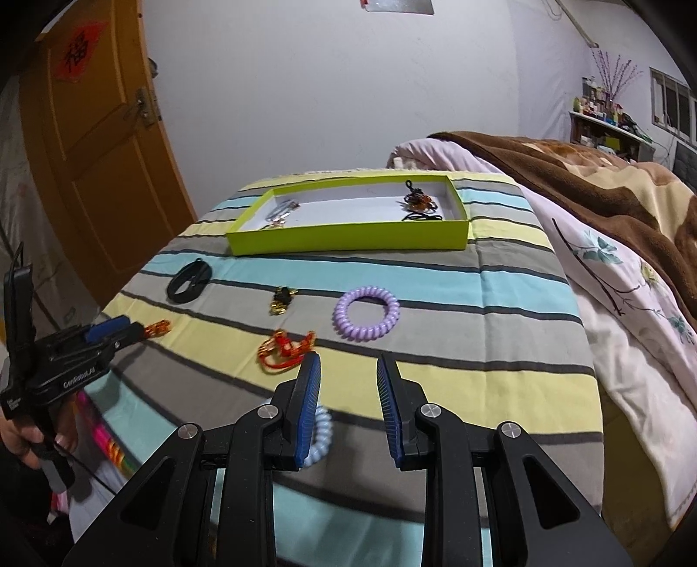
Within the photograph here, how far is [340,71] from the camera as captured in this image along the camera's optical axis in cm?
99.7

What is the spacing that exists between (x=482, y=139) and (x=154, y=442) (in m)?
0.892

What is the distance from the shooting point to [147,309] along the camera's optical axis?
273mm

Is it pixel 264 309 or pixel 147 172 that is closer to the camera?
pixel 264 309

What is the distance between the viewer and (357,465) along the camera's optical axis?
0.128 meters

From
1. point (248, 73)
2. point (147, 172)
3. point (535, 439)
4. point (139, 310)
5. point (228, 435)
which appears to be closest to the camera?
point (228, 435)

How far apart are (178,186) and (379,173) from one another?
35.40 inches

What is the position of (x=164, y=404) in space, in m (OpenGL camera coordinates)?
(-0.148, -0.090, -0.168)

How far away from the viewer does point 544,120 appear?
4.131ft

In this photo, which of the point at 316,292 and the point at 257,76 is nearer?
the point at 316,292

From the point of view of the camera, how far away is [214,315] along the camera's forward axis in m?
0.245

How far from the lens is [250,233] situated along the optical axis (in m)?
0.293

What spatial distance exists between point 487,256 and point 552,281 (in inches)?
2.87

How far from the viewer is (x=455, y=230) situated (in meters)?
0.245

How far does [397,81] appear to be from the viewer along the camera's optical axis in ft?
3.499

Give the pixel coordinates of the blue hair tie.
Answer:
(320, 436)

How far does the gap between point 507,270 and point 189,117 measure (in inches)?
58.83

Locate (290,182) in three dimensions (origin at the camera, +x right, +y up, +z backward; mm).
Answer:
(-118, 235, -526)
